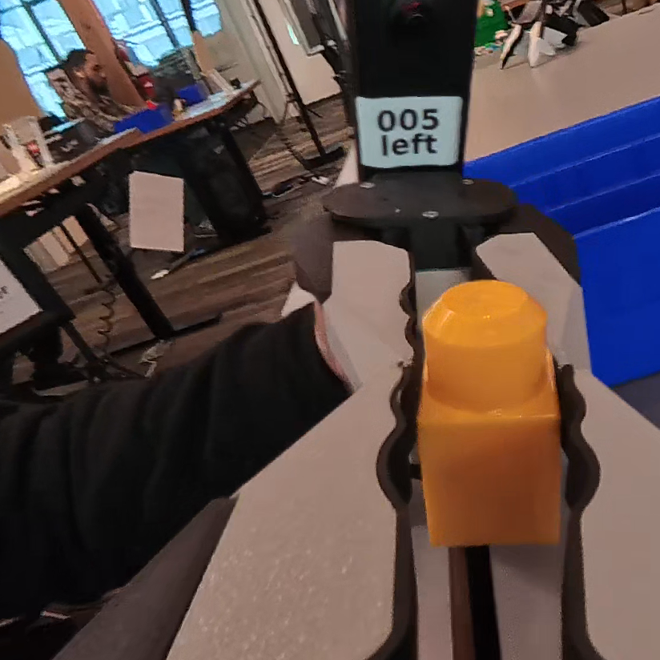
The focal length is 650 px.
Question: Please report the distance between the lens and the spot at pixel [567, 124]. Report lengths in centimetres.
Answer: 91.5 cm

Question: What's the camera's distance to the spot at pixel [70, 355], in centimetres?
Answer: 311.2 cm

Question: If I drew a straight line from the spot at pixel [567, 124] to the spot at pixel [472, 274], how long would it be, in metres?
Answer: 0.800 m

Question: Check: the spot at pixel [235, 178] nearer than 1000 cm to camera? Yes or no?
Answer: Yes

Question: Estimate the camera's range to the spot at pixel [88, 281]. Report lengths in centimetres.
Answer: 472.9 cm

